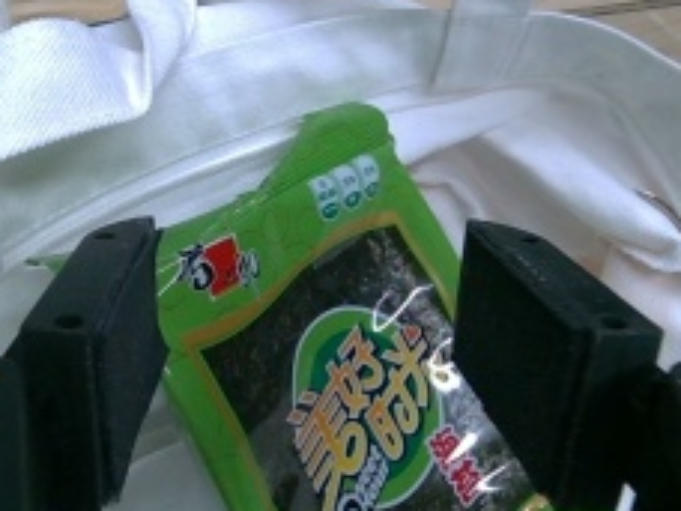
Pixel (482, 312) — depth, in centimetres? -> 10.8
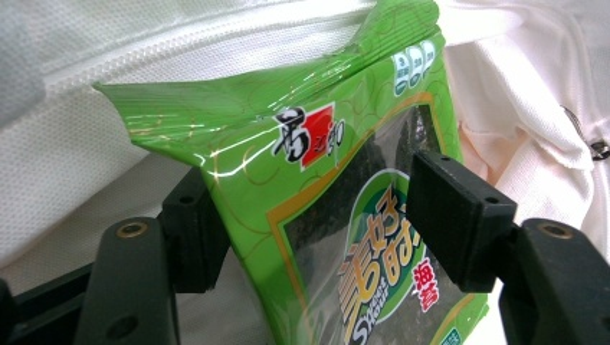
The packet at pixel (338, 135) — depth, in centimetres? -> 6.4
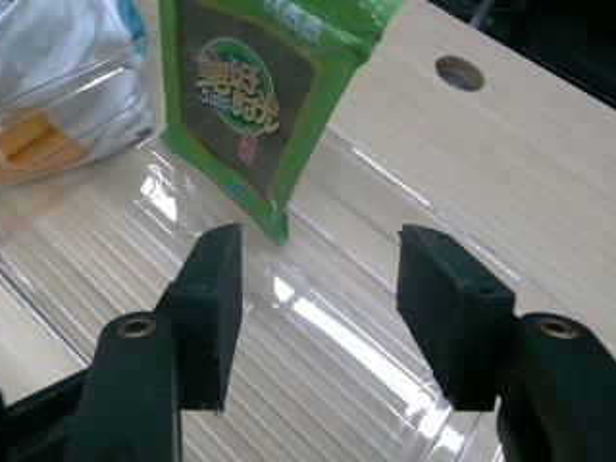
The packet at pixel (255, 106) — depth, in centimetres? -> 20.9
